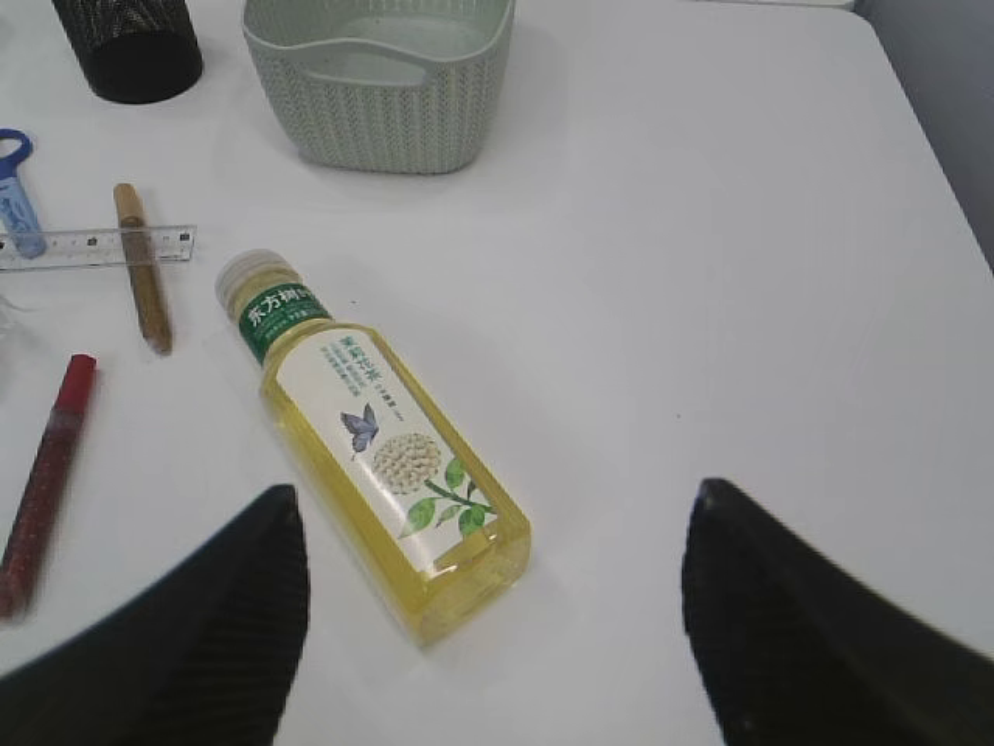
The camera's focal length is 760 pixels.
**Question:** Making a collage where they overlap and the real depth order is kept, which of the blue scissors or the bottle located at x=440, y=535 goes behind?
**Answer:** the blue scissors

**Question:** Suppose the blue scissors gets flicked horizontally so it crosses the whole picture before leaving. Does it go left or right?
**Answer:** right

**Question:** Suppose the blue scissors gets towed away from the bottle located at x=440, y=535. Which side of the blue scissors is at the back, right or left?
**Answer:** right

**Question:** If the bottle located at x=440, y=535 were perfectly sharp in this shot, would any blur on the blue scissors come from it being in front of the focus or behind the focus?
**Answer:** behind the focus

